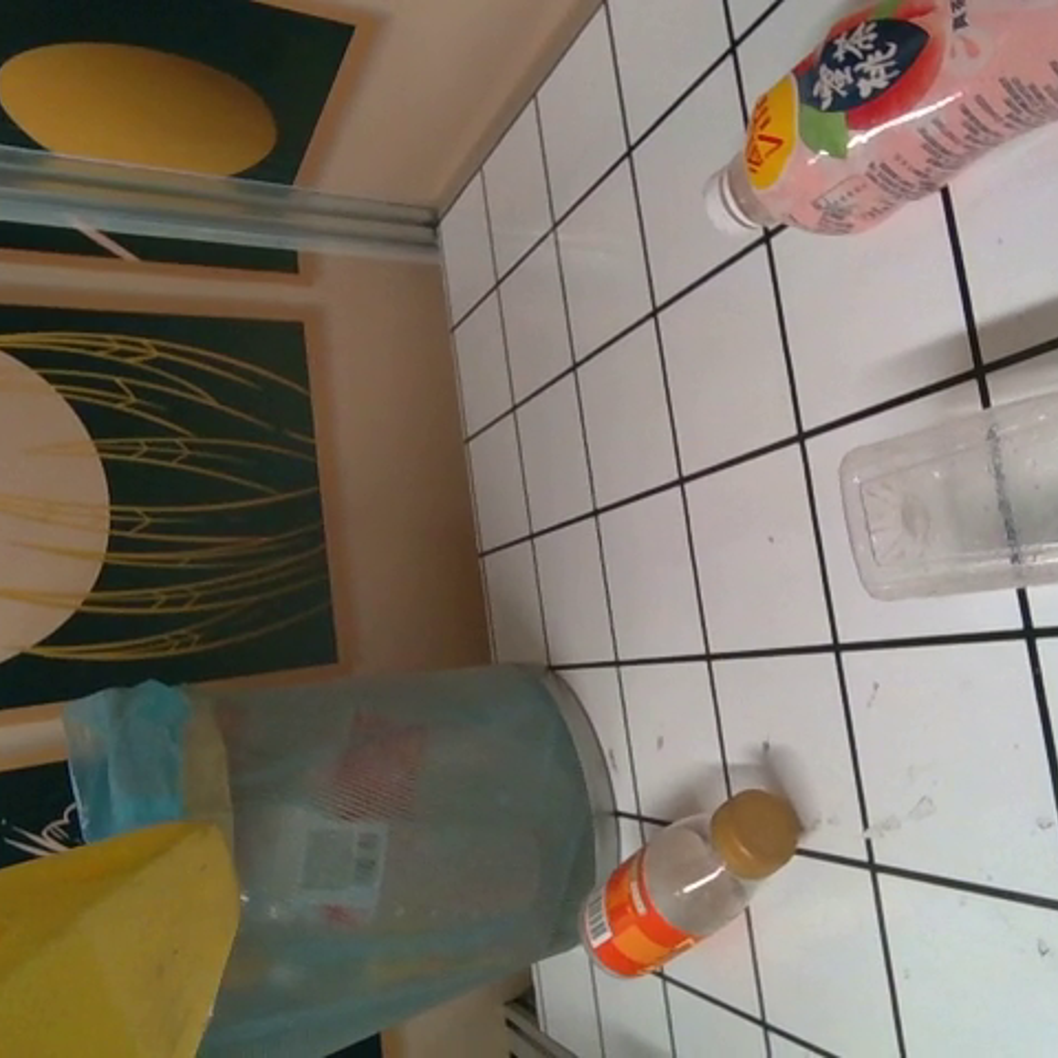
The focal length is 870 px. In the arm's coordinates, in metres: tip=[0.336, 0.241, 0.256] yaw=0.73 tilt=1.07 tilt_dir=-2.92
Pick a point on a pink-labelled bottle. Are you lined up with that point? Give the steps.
Pink-labelled bottle: pixel (918, 87)
Spot straight below the gripper: right of the picture
Gap right in the picture ≈ -0.111 m
Gap up in the picture ≈ 0.173 m
Picture right, in the arm's axes = (cos(yaw), sin(yaw)) = (cos(0.73), sin(0.73)) = (0.745, 0.667)
Picture up, in the arm's axes = (-sin(yaw), cos(yaw)) = (-0.667, 0.745)
Move = gap right × picture right + gap up × picture up = -0.111 × (0.745, 0.667) + 0.173 × (-0.667, 0.745) = (-0.198, 0.055) m
New position = tip + move = (0.336, 0.241) + (-0.198, 0.055) = (0.138, 0.296) m
Length of the move = √((-0.198)² + 0.055²) = 0.205 m
Lined up (within 0.02 m)? 0.205 ≥ 0.02, so no
